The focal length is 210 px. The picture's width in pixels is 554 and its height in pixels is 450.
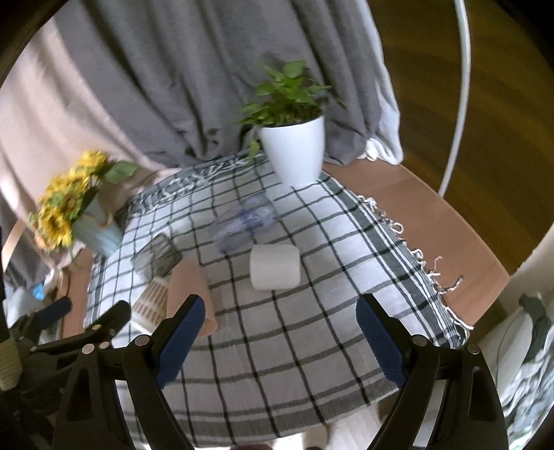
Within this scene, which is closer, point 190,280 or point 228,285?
point 190,280

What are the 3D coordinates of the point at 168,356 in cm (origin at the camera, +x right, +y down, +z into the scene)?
(-4.4, 4.7, 6.6)

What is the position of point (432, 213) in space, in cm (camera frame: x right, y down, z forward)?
(31.6, -5.1, 35.9)

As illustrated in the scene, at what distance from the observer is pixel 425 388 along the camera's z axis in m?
0.04

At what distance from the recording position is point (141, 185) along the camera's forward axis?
0.54 meters

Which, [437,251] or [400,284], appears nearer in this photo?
[400,284]

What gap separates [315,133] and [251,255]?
0.27m

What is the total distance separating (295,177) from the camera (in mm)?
454

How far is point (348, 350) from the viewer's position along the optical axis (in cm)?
24.0

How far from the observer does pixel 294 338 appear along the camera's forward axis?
0.875ft

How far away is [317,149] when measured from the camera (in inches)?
16.16

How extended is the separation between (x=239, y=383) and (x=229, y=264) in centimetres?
20.4

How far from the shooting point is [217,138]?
489mm

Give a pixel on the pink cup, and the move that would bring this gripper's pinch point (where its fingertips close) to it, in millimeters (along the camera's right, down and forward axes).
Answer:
(190, 287), offset (-129, 35, 152)

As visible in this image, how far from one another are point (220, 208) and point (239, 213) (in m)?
0.14

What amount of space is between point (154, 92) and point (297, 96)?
33.6 cm

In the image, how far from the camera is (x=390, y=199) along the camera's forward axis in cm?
40.5

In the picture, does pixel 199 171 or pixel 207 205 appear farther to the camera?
pixel 199 171
